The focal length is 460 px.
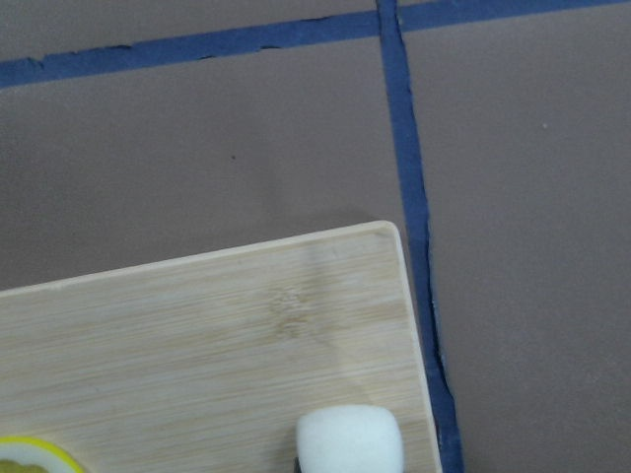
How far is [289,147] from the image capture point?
0.582ft

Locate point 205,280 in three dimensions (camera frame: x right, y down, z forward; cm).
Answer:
(-3.9, 1.5, 16.4)

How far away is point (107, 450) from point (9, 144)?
0.394 feet

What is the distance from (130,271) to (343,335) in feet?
0.261

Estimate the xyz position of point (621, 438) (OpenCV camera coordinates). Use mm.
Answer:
(123, 80, 183)

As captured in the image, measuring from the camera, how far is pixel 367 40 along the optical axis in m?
0.178

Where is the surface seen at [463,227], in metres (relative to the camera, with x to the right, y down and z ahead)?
(0.058, -0.005, 0.180)

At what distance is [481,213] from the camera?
7.09 inches

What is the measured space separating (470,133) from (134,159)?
0.130m

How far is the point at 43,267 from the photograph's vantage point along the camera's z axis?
0.174 m

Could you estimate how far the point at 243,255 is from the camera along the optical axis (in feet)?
0.540

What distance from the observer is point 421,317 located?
179mm

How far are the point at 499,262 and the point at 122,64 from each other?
165 mm

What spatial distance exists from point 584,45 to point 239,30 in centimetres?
13.6

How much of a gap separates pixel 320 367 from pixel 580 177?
0.126 meters

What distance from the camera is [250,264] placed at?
0.165 meters

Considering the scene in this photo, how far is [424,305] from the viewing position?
17.9 centimetres

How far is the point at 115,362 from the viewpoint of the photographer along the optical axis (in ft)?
0.535
